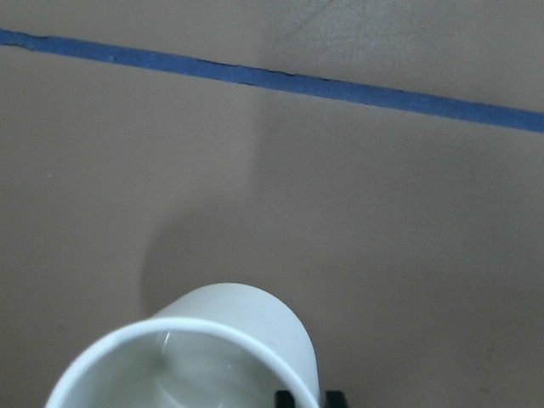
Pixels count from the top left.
Query: Depth of the spot at pixel x=394, y=15 from the viewer? (in centimeters) Just the number.
Result: 20.4
Query: What is the distance between the camera and the spot at pixel x=174, y=64? (in centimeters) Just the number.
Result: 21.3
Query: How much distance separates the camera from the spot at pixel x=263, y=165? (in centimeters) Just the number.
Result: 20.8
Query: Quick sanity check: the spot at pixel x=79, y=196 more than 52 centimetres out from the camera? True or false?
Result: false
Query: how far is it the spot at pixel x=326, y=252 to the spot at pixel x=263, y=165
(in centimeters) Just the number.
Result: 5.6
